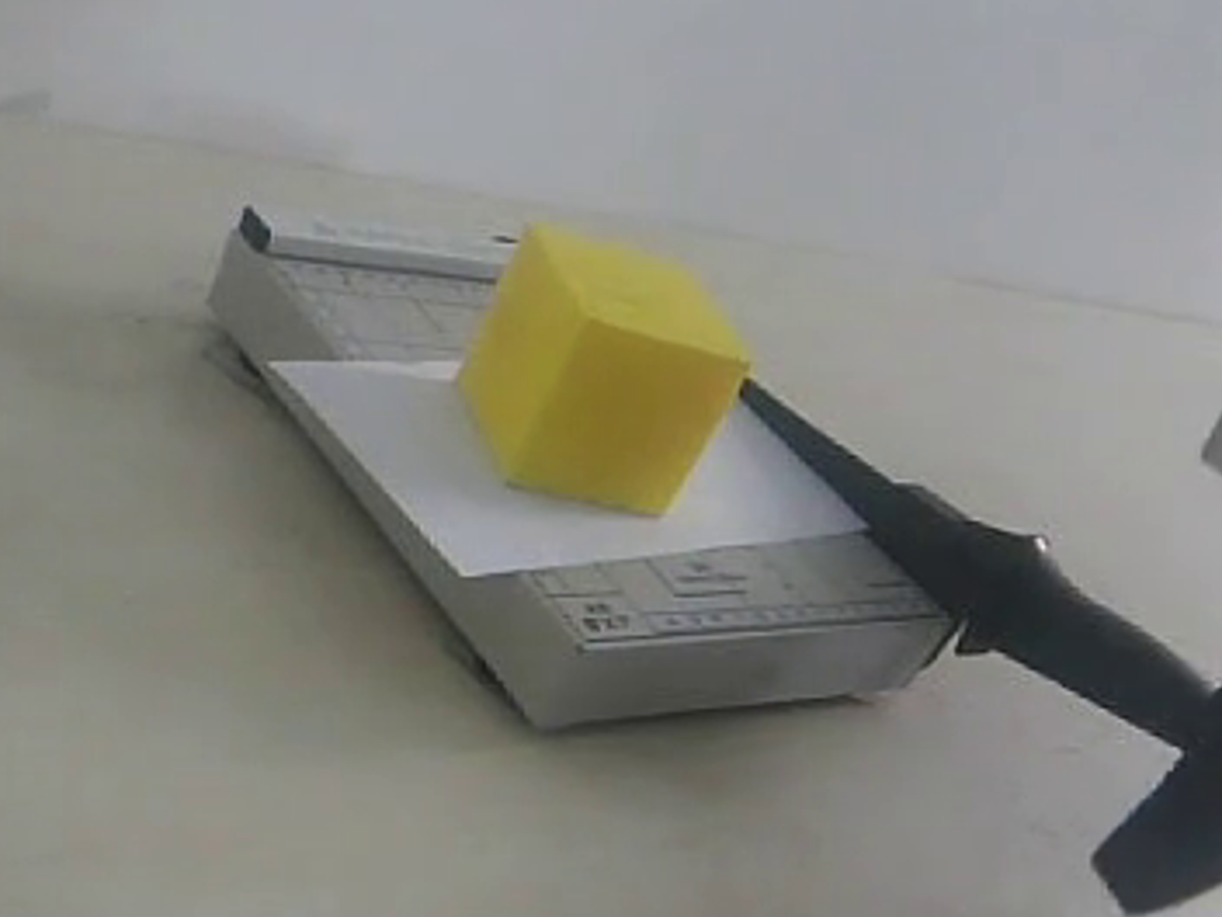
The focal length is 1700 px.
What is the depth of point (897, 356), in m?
0.879
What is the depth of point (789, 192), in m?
0.941
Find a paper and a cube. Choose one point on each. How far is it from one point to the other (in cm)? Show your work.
Paper: pixel (404, 422), depth ≈ 53.3 cm
Cube: pixel (602, 373), depth ≈ 50.5 cm
Gap across the image ≈ 6.1 cm
Depth gap = 53.3 − 50.5 = 2.8 cm
Distance = √(gap across the image² + depth gap²) = √(6.1² + 2.8²) = 6.7 cm
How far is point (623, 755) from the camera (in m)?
0.498
